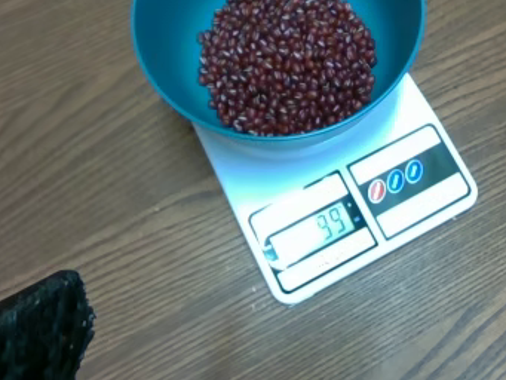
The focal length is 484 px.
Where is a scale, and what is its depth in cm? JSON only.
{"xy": [405, 181], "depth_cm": 32.6}
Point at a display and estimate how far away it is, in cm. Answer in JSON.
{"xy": [324, 224], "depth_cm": 31.7}
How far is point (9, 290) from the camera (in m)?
0.320
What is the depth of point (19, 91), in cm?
37.3
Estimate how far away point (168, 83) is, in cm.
28.6
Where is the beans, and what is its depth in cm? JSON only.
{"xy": [288, 54], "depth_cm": 32.1}
